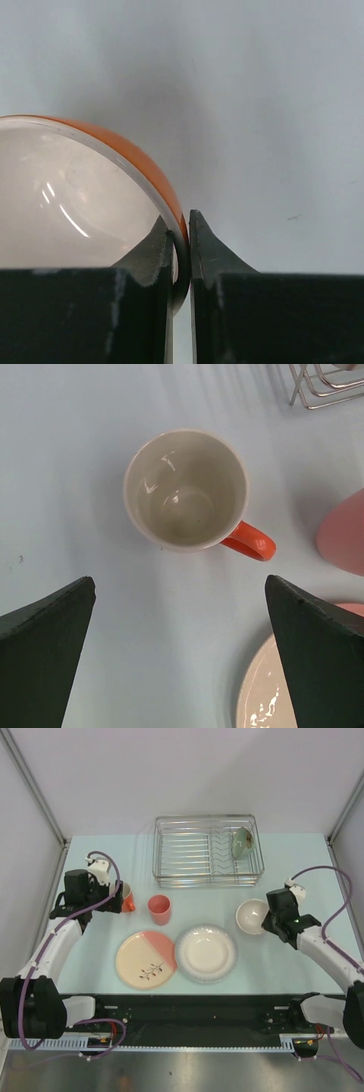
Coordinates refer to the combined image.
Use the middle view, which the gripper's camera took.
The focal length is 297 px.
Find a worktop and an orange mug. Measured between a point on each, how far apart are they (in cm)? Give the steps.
Worktop: pixel (28, 477), depth ≈ 29.8 cm
Orange mug: pixel (186, 489), depth ≈ 28.5 cm
Gap in the image plane ≈ 16.0 cm
Depth gap = 29.8 − 28.5 = 1.3 cm
Straight-line distance = √(gap in the image plane² + depth gap²) = √(16.0² + 1.3²) = 16.1 cm
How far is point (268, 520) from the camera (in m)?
0.288
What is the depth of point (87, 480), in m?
0.296
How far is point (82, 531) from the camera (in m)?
0.293
